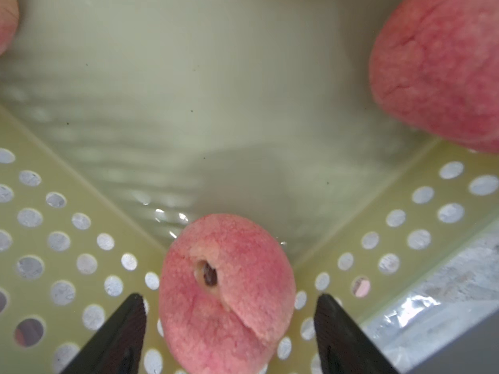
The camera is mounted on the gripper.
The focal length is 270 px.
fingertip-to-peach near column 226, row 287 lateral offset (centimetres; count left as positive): 0.3
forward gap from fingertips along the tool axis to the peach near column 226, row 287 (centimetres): 1.2
